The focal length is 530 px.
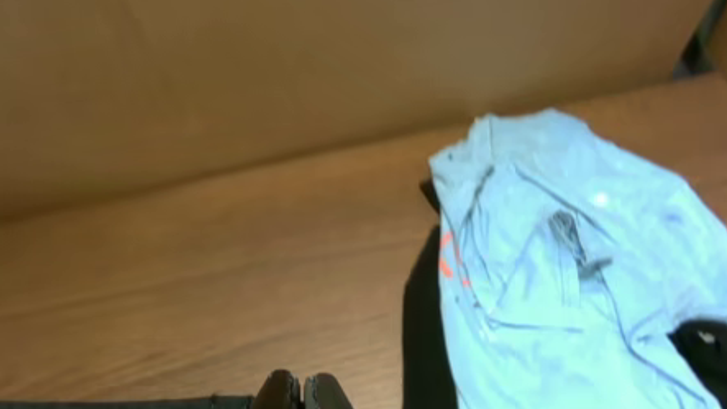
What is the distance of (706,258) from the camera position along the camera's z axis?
1.913ft

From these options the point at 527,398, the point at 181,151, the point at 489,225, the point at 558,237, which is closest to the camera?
the point at 527,398

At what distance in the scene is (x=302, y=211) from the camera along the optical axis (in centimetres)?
69.5

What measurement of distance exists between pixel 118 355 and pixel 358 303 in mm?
288

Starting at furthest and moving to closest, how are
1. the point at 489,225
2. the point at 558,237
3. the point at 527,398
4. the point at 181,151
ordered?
the point at 181,151, the point at 489,225, the point at 558,237, the point at 527,398

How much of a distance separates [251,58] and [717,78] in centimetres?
61.1

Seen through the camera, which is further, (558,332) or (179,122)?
(179,122)

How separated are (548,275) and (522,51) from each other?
280 millimetres

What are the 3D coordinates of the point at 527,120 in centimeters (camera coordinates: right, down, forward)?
(21.7, -11.2, 74.3)

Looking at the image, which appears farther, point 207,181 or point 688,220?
point 207,181

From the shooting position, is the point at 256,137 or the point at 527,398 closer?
the point at 527,398

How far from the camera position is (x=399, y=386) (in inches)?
21.62

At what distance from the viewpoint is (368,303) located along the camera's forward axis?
608mm

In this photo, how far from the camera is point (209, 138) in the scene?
68.5cm

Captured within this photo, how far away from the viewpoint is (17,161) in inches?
25.18

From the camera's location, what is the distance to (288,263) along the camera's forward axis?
650 millimetres

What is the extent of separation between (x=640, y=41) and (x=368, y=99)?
348 mm

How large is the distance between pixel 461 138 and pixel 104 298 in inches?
20.30

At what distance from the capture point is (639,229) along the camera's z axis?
61.1 centimetres

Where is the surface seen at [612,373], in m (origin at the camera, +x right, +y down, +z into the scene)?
(0.229, 0.157, 0.521)

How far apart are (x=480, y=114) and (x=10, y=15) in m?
0.579

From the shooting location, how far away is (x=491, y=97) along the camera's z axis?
2.420ft

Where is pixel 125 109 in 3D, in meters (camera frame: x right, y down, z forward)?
(-0.285, -0.114, 0.609)
